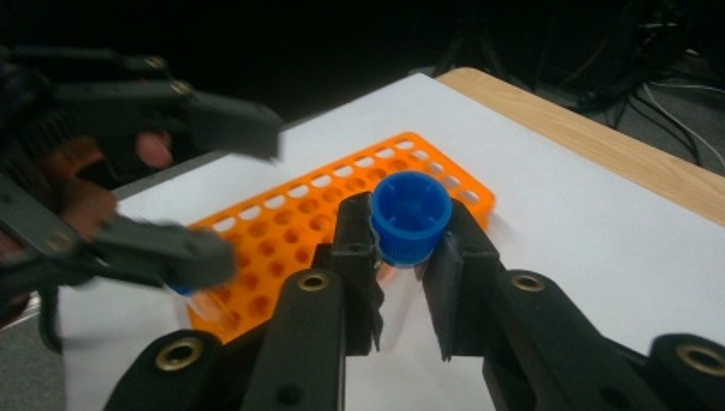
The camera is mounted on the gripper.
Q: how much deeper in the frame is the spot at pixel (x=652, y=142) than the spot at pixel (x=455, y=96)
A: 84 centimetres
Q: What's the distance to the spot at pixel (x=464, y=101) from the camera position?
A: 49 centimetres
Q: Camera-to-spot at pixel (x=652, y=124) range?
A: 141 centimetres
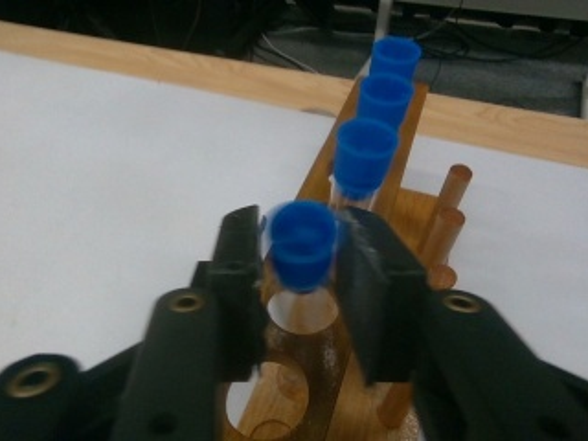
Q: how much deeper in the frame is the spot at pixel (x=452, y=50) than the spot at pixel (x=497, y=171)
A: 144 centimetres
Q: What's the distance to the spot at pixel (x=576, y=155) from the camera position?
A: 33 centimetres
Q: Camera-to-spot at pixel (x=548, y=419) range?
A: 5 centimetres
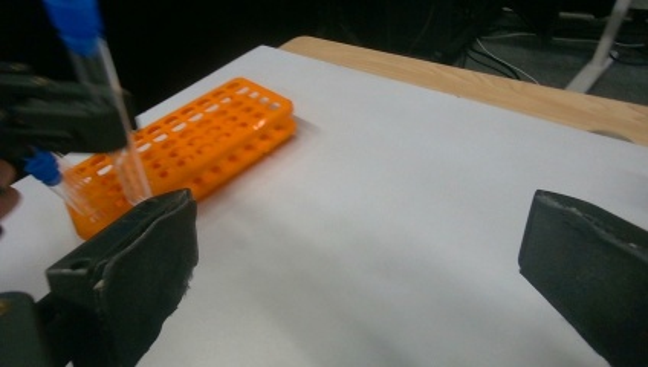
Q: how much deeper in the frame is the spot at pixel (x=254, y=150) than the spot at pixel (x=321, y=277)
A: 10 centimetres
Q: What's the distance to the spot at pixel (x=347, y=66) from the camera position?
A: 55 centimetres
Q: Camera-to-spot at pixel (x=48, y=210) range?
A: 40 centimetres
